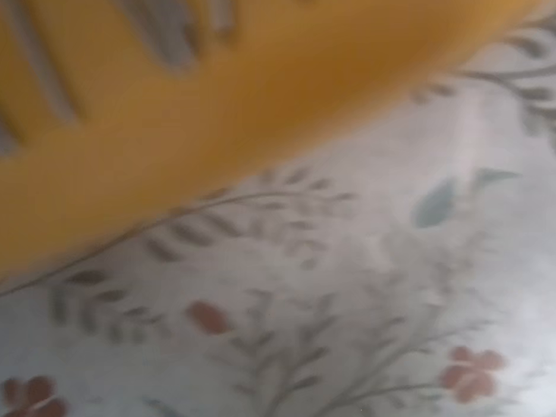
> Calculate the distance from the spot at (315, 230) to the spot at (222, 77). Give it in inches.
Roughly 1.4 in.
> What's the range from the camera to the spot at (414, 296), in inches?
Roughly 3.3 in.
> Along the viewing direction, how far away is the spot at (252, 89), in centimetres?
Roughly 9.1 cm.
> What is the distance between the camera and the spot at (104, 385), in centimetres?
Roughly 10.4 cm.
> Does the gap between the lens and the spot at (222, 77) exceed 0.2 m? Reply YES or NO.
NO.
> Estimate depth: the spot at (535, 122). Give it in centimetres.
Roughly 7.8 cm.
